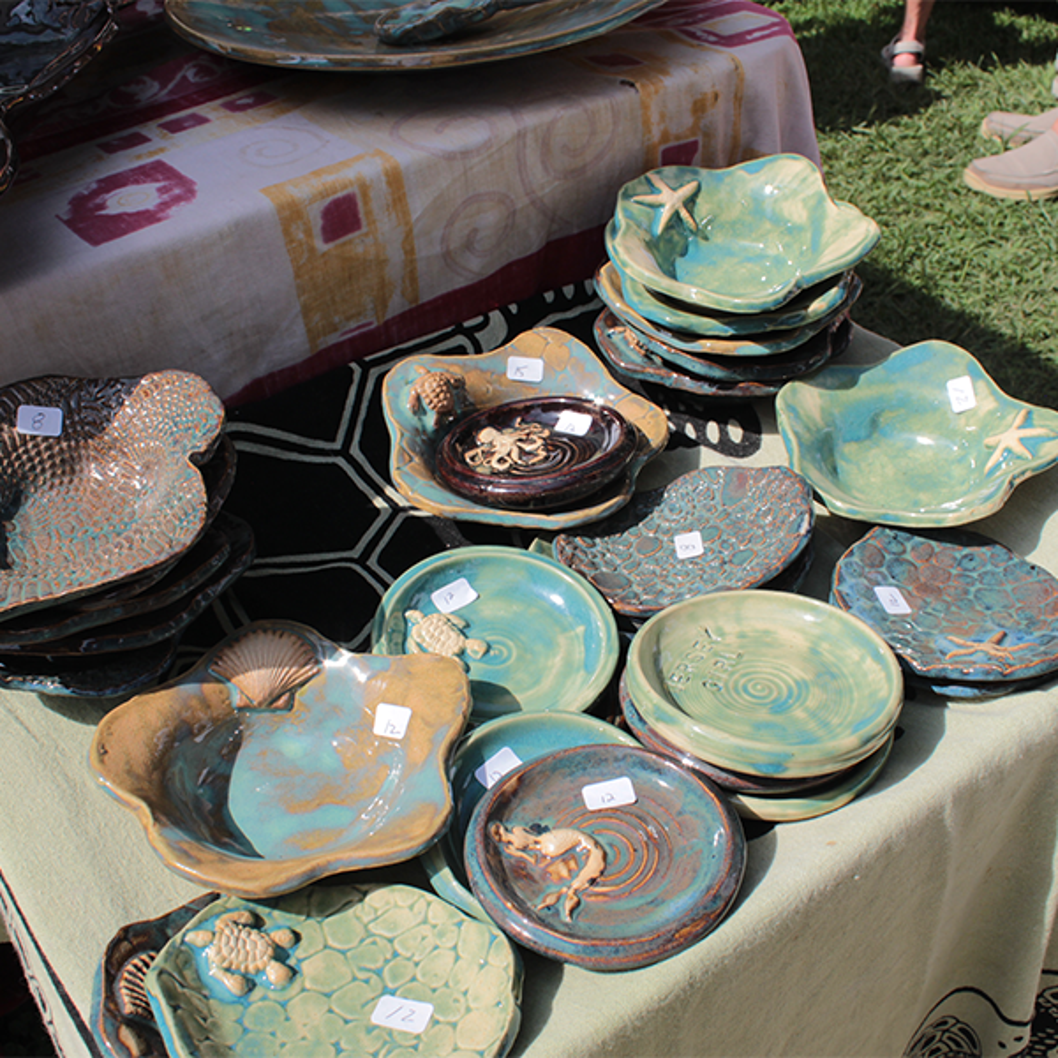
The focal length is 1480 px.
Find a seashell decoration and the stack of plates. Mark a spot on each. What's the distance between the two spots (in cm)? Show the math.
Seashell decoration: at (267, 667), depth ≈ 71.8 cm
Stack of plates: at (730, 275), depth ≈ 91.7 cm
Difference in the image plane ≈ 33.8 cm
Depth difference = 91.7 − 71.8 = 19.9 cm
Total distance = √(difference in the image plane² + depth difference²) = √(33.8² + 19.9²) = 39.2 cm
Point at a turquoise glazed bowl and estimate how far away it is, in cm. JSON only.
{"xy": [764, 683], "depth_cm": 71.2}
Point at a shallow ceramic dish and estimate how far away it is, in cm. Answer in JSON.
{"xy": [288, 759], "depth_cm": 70.5}
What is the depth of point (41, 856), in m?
0.660
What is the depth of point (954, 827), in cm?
68.6
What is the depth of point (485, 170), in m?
0.859
